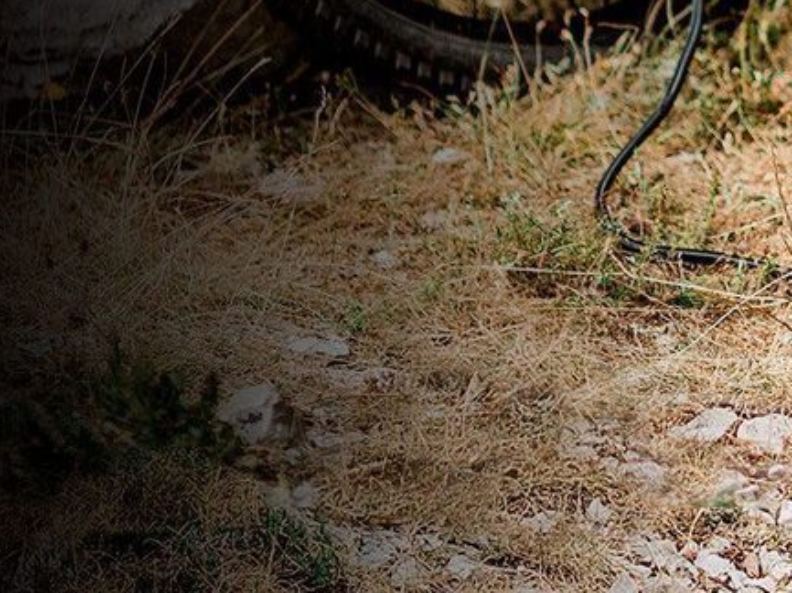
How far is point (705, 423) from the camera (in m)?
4.80
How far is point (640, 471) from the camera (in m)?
4.61
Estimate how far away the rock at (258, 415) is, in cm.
463.3
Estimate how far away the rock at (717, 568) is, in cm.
428.1
